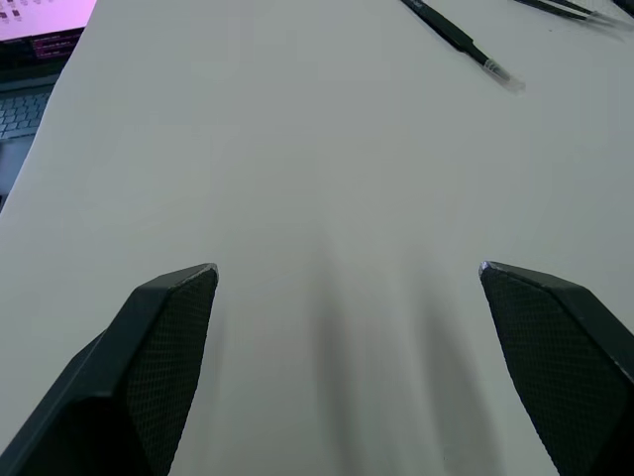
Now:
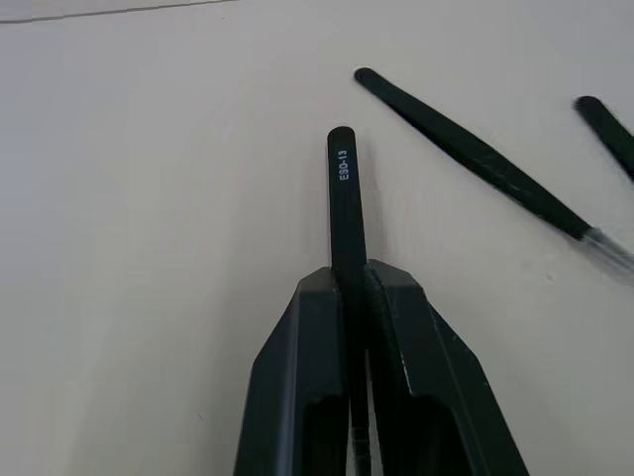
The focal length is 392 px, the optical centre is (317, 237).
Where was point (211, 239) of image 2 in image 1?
[399, 30]
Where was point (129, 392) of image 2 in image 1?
[389, 80]
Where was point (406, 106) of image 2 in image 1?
out of view
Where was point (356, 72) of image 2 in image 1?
out of view
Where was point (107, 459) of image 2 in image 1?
[392, 98]
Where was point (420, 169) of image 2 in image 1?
out of view
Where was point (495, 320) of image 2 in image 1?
[553, 40]
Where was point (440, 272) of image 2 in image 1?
[522, 28]
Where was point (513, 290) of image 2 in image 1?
[559, 30]
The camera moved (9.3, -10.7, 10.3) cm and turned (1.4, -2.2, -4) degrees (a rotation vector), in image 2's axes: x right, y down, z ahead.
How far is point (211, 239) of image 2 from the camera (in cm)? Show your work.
Same point in image 1: (399, 30)
Lens distortion: small
Corrected for the turn = (399, 30) rotated by (-1.4, 2.2, 4) degrees = (428, 47)
Shift in x = 428 - 211 = 217 px
Pixels from centre = 428 - 317 = 111 px
Depth = (focal length × move right - pixels from centre × move ahead) / shift = (392 × 9.3 - 111 × 10.3) / 217 = (3645.6 - 1143.3) / 217 = 2502.3 / 217 = 11.5 cm
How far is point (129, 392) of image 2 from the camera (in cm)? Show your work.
Same point in image 1: (389, 80)
Lens distortion: small
Corrected for the turn = (389, 80) rotated by (-1.4, 2.2, 4) degrees = (414, 96)
Shift in y = 96 - 392 = -296 px
Pixels from centre = 96 - 237 = -141 px
Depth = (focal length × move down - pixels from centre × move ahead) / shift = (392 × (-10.7) - (-141) × 10.3) / (-296) = (-4194.4 - (-1452.3)) / (-296) = -2742.1 / (-296) = 9.3 cm
